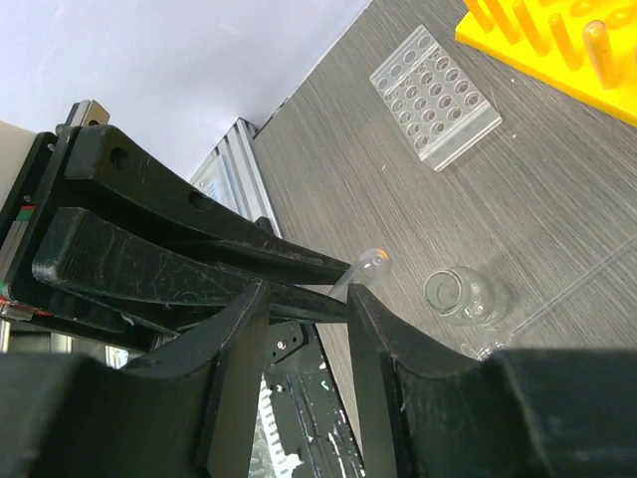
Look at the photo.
**Find the depth of the surface at [545, 320].**
30.4 cm

**How far is the surface at [475, 73] from me, looking through this camera?**
38.7 cm

**depth from camera for the surface at [315, 419]**
44.0 cm

**Depth of the surface at [563, 166] from the viewer?**
31.6 cm

**How much distance separates the camera from the surface at [88, 405]?**
3.6 cm

**Q: distance between the surface at [72, 283] and the surface at [315, 419]?**
38.3 cm

**Hey, which is nearer the camera, the surface at [355, 431] or the surface at [72, 283]?**
the surface at [72, 283]

